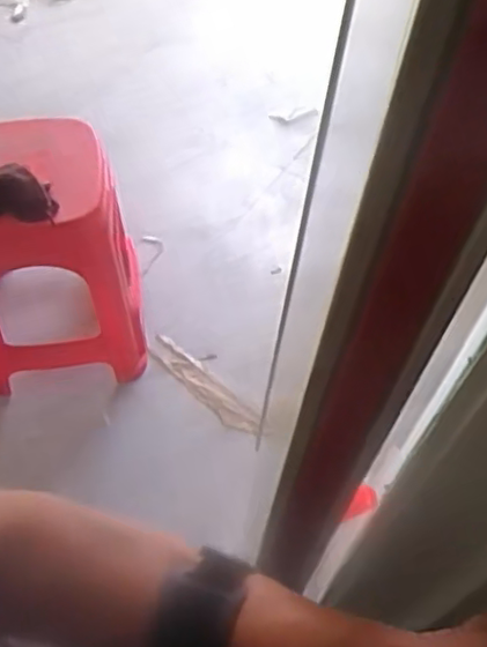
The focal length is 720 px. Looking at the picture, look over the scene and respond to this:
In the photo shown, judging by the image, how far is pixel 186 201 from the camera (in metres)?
1.771

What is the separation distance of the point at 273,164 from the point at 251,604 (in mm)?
1638

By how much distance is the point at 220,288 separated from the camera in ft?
5.434

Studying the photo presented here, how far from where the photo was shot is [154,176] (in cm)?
179.4

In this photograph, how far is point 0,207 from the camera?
1.146 metres

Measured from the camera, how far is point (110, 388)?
150.8 centimetres

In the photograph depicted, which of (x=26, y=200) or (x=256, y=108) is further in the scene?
(x=256, y=108)

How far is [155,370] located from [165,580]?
1198 millimetres

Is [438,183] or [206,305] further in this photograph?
[206,305]

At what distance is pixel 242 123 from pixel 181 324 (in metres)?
0.652

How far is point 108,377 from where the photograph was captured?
1.497 meters

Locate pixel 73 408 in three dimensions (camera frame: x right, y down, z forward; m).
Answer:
(-0.358, 0.178, 1.501)

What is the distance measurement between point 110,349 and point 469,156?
1229 mm

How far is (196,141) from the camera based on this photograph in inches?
73.88

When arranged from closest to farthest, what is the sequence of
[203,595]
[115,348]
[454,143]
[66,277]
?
[454,143]
[203,595]
[115,348]
[66,277]

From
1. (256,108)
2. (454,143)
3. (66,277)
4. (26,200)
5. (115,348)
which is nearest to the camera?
(454,143)

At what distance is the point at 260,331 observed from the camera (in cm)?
154.5

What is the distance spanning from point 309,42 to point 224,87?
1.005 ft

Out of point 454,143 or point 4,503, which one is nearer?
point 454,143

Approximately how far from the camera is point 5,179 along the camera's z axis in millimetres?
1138

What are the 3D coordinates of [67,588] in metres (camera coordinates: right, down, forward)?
(-0.083, 0.125, 0.336)

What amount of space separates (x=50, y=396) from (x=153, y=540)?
1212mm

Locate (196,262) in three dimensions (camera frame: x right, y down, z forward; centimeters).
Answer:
(-11.1, -14.1, 168.0)
